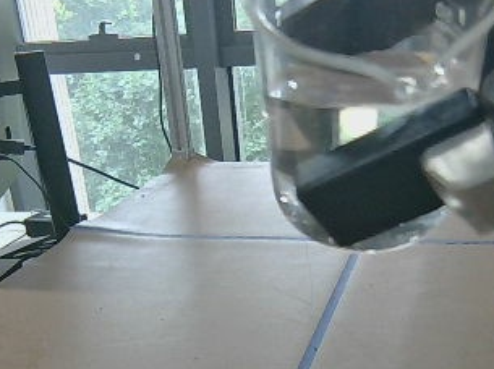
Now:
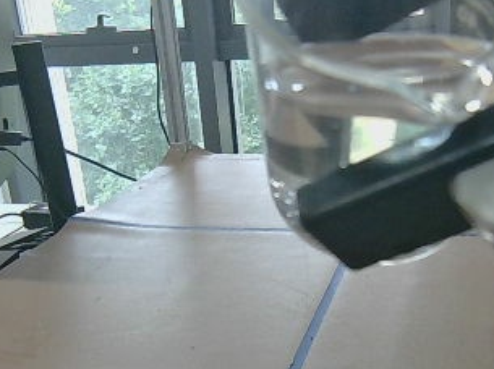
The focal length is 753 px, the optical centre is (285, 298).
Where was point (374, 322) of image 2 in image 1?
[378, 332]
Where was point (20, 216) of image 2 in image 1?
[22, 224]
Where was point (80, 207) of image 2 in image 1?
[82, 216]
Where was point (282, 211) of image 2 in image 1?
moved
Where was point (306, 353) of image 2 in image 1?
[310, 363]
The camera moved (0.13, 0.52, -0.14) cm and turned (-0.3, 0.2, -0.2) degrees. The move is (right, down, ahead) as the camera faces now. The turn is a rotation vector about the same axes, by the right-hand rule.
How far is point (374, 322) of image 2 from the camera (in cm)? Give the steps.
Same point in image 1: (378, 332)
Lens distortion: small
With the camera's turn undone = (378, 332) rotated by (0.3, -0.2, 0.2) degrees = (375, 328)
Parallax in y = 328 - 322 = 6 px, too small to triangulate
Depth by eye ≈ 71.2 cm
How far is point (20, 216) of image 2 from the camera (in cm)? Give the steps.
Same point in image 1: (22, 224)
Lens distortion: small
With the camera's turn undone = (22, 224) rotated by (0.3, -0.2, 0.2) degrees = (19, 219)
Parallax in y = 219 - 216 = 3 px, too small to triangulate
Depth by eye ≈ 132.2 cm
